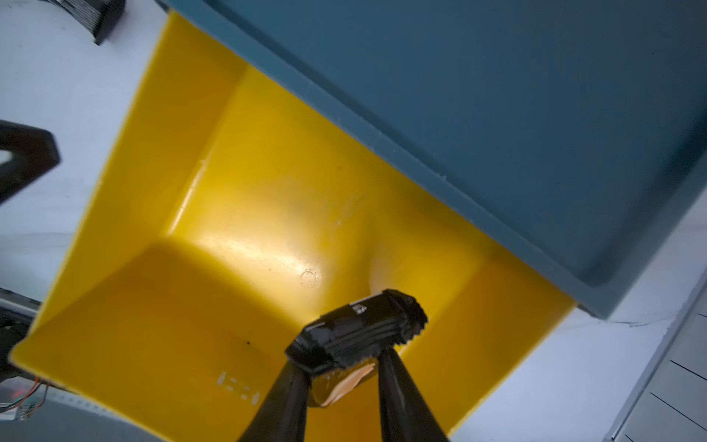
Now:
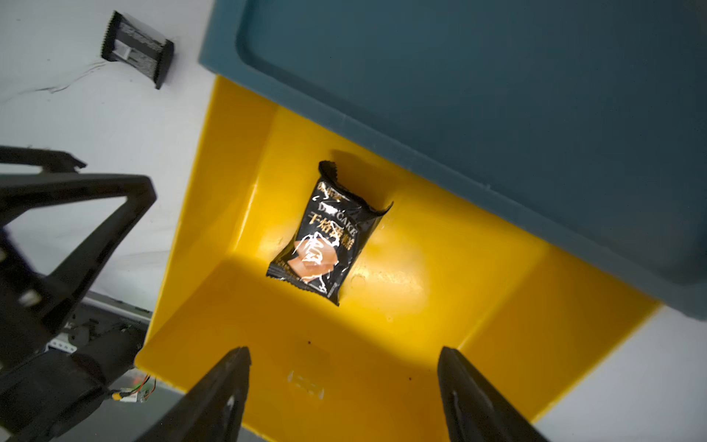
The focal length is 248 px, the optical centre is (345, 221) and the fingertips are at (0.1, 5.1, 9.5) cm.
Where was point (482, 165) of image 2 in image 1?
[443, 155]
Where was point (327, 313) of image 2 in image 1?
[272, 312]
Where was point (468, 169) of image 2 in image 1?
[429, 158]
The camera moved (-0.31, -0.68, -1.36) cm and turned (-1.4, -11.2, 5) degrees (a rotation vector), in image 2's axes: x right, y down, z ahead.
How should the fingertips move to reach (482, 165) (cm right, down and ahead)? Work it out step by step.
Match in image 1: (443, 155)
Lens distortion: small
With the camera's turn undone = (443, 155) rotated by (1.4, 11.2, -5) degrees = (498, 130)
Disparity in y = 130 - 165 = -35 px
Pixels from centre = 130 - 221 = -91 px
Depth = (focal length × move down - pixels from centre × move ahead) / disparity = (248 × (-0.68) - (-91) × (-1.36)) / (-35) = (-168.64 - 123.76) / (-35) = -292.4 / (-35) = 8.4 cm
Right of the camera = (x - centre x) × depth / focal length = (482 - 345) × 8.4 / 248 = 4.6 cm
Down from the camera = (y - centre y) × depth / focal length = (165 - 221) × 8.4 / 248 = -1.9 cm
From the fingertips = (right, down, depth) - fingertips = (4.6, -1.9, 8.4) - (0.1, 5.1, 9.5) = (4.5, -7.0, -1.1) cm
Is that point where the fingertips would close? no
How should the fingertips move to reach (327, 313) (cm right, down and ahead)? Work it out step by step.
Match in image 1: (272, 312)
Lens distortion: small
With the camera's turn undone = (272, 312) rotated by (1.4, 11.2, -5) degrees = (330, 306)
Disparity in y = 306 - 313 = -7 px, too small to triangulate
Depth by eye ≈ 20.4 cm
Right of the camera ≈ -1.4 cm
Down from the camera ≈ 7.1 cm
From the fingertips = (right, down, depth) - fingertips = (-1.4, 7.1, 20.4) - (0.1, 5.1, 9.5) = (-1.5, 2.0, 10.9) cm
Is that point where the fingertips would close? no
